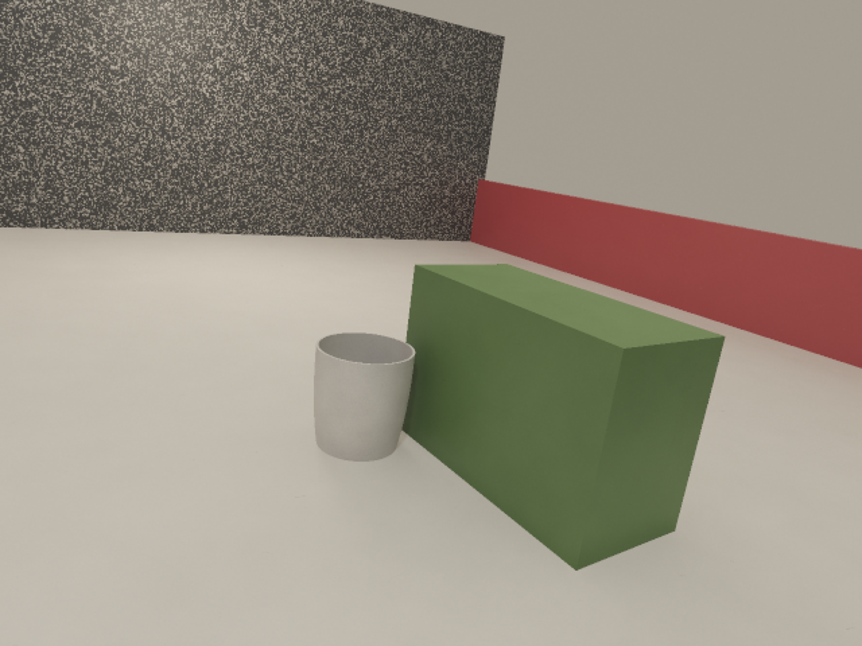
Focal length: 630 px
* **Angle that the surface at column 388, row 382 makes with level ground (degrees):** 89 degrees
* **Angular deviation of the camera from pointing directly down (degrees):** 74 degrees
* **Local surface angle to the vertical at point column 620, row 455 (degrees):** 0 degrees
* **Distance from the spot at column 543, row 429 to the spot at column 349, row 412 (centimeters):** 10 centimetres
